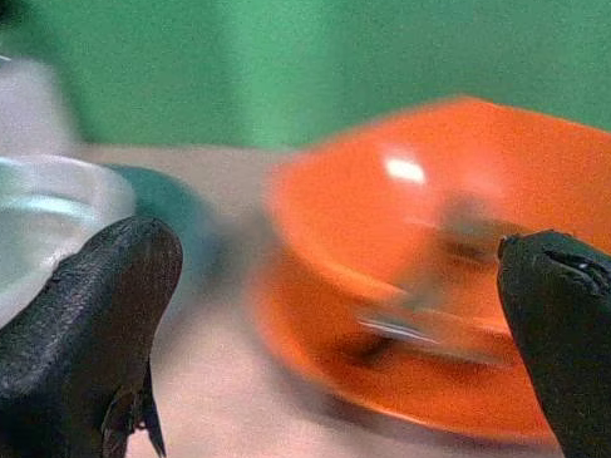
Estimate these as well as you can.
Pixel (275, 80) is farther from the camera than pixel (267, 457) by 20 cm.
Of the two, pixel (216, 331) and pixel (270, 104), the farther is pixel (270, 104).
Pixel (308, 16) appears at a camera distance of 37 cm.
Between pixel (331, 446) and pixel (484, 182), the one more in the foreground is pixel (331, 446).
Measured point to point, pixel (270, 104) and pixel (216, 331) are 22 cm apart.
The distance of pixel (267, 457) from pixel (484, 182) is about 19 cm.
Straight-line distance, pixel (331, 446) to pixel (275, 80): 29 cm.
